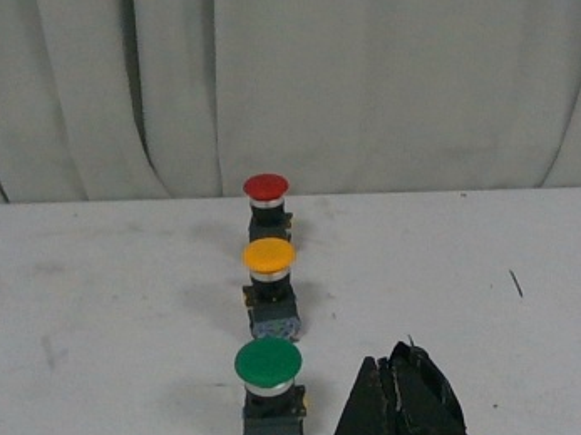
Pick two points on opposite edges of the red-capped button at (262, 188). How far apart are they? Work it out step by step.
Actual size ≈ 3.6 cm
Opposite edges: (243, 188), (287, 188)
Size in the image = 287 - 243 = 44 px
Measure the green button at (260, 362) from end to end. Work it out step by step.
Actual size ≈ 3.7 cm
Opposite edges: (235, 362), (300, 362)
Size in the image = 300 - 235 = 65 px
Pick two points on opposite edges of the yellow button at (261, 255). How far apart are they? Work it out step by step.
Actual size ≈ 3.5 cm
Opposite edges: (243, 255), (293, 255)
Size in the image = 293 - 243 = 50 px
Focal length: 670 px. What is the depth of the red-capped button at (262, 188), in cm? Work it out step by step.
Distance from the camera = focal length · actual size / size in the image = 670 · 3.6 / 44 = 54.8 cm
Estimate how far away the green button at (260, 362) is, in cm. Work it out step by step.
Distance from the camera = focal length · actual size / size in the image = 670 · 3.7 / 65 = 38.1 cm
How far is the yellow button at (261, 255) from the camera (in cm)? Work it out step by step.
Distance from the camera = focal length · actual size / size in the image = 670 · 3.5 / 50 = 46.9 cm
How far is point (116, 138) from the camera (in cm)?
63.7
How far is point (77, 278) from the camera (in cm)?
57.8
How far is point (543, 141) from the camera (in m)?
0.65
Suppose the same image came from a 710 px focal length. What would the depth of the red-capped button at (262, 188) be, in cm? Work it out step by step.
Distance from the camera = focal length · actual size / size in the image = 710 · 3.6 / 44 = 58.1 cm
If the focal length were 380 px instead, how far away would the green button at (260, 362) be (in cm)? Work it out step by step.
Distance from the camera = focal length · actual size / size in the image = 380 · 3.7 / 65 = 21.6 cm
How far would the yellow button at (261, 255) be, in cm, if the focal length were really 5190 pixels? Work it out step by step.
Distance from the camera = focal length · actual size / size in the image = 5190 · 3.5 / 50 = 363.3 cm
